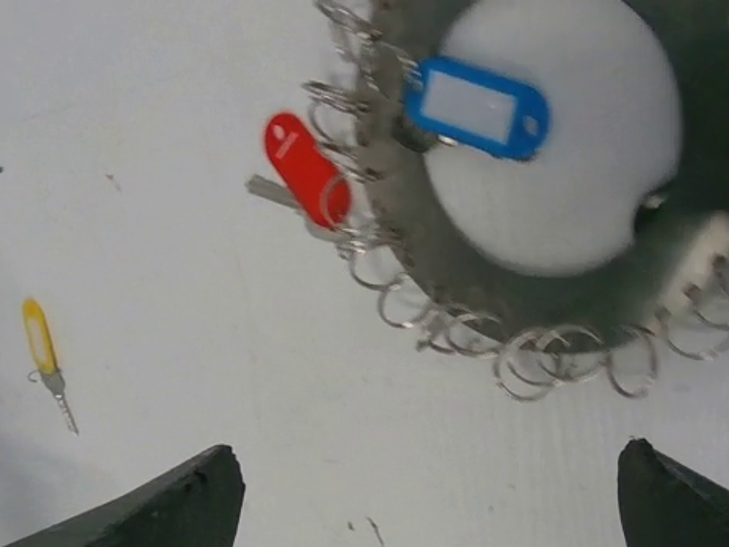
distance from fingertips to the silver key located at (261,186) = 16.9 cm
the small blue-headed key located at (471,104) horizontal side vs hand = right
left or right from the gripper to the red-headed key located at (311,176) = left
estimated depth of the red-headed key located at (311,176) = 25.9 cm
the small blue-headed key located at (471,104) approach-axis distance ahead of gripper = 11.3 cm
